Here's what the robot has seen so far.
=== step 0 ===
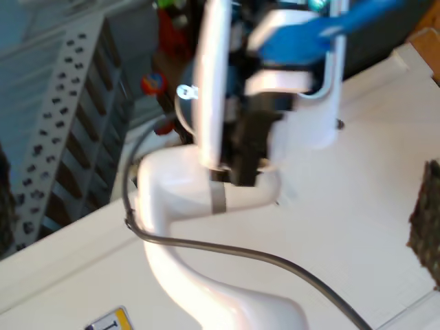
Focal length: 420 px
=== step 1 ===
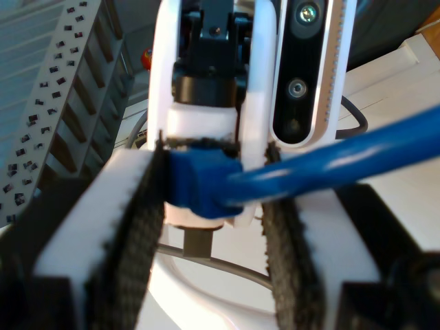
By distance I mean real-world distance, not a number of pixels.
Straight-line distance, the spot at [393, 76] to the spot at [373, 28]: 0.44 m.
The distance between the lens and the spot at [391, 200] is 1.62 m.
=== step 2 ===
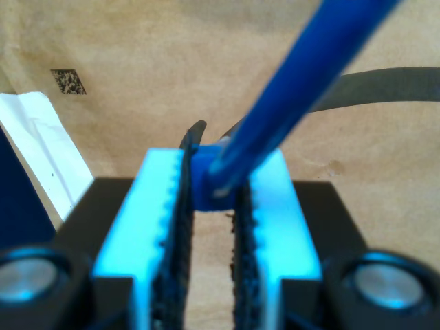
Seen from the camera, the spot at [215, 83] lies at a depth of 0.25 m.
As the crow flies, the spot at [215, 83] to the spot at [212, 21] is 0.04 m.
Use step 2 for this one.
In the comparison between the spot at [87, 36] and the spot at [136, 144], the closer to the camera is the spot at [87, 36].
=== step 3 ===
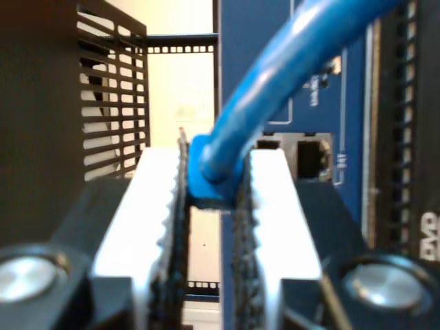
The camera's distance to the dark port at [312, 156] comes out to 0.13 m.
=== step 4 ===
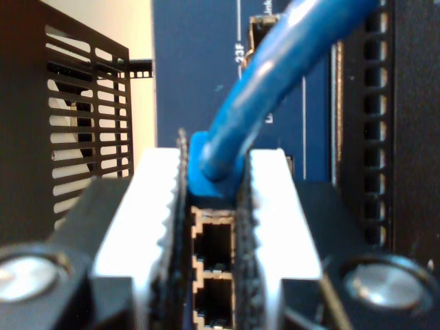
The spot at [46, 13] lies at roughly 0.35 m from the camera.
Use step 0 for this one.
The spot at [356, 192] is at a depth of 1.71 m.
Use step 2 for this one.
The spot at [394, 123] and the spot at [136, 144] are 0.16 m apart.
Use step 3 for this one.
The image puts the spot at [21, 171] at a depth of 0.30 m.
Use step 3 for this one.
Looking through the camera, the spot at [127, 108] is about 0.50 m away.
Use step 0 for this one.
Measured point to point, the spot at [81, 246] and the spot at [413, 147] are 1.44 m apart.
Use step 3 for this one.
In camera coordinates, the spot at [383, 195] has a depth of 0.12 m.
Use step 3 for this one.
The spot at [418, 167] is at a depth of 0.12 m.
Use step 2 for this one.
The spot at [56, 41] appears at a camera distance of 0.24 m.
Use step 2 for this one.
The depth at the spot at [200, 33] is 0.23 m.
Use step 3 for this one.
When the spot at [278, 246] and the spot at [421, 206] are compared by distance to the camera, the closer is the spot at [278, 246].
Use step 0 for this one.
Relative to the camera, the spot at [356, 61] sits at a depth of 1.75 m.
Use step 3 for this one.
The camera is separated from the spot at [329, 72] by 0.13 m.
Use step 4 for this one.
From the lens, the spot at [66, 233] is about 0.07 m away.
